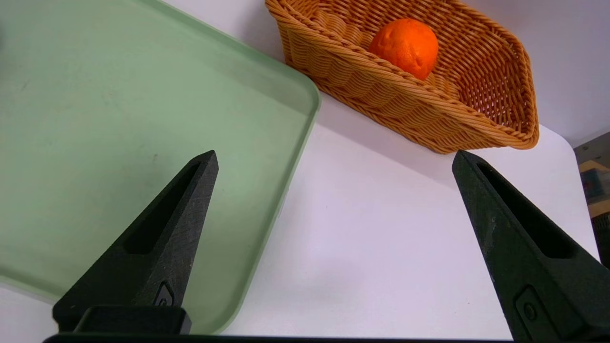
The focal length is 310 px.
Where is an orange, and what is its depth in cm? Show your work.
Position in the image: (405, 43)
Edges: (381, 29), (436, 59)
Apparent span = sqrt((436 - 381)**2 + (59 - 29)**2) = 63 px
Actual span ~ 6.5 cm
Distance = focal length * actual span / apparent span = 310 * 6.5 / 63 = 32.0 cm
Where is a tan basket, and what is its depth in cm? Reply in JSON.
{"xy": [464, 110], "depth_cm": 27.5}
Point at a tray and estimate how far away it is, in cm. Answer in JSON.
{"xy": [136, 91], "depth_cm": 26.9}
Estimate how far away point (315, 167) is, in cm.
29.8
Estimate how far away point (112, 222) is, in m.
0.22
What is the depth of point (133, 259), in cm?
6.8
